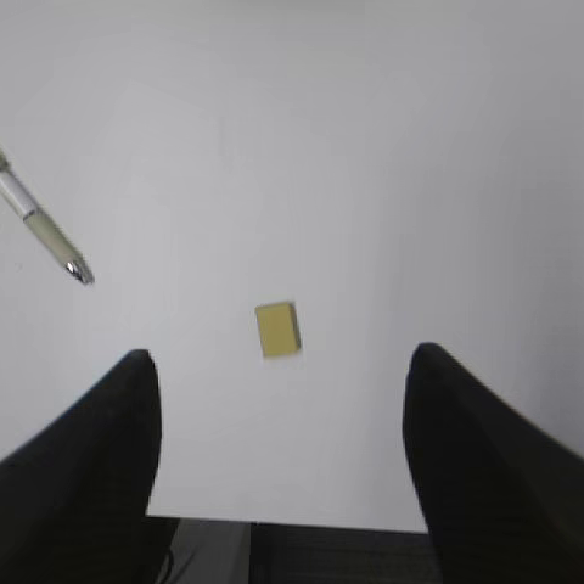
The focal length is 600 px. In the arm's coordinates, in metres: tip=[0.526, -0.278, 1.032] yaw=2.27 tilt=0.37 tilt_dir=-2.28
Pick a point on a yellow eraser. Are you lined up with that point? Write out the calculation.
Yellow eraser: at (278, 330)
Going straight down, the gripper lands at: (302, 286)
Error right in the image ≈ -0.014 m
Error up in the image ≈ -0.025 m
Image right, in the arm's axes = (cos(yaw), sin(yaw)) = (cos(2.27), sin(2.27)) = (-0.644, 0.765)
Image up, in the arm's axes = (-sin(yaw), cos(yaw)) = (-0.765, -0.644)
Move = error right × image right + error up × image up = -0.014 × (-0.644, 0.765) + (-0.025) × (-0.765, -0.644) = (0.028, 0.005) m
Target = tip + move = (0.526, -0.278) + (0.028, 0.005) = (0.554, -0.273) m
Distance to move = √(0.028² + 0.005²) = 0.028 m
Lined up (within 0.02 m)? 0.028 ≥ 0.02, so no
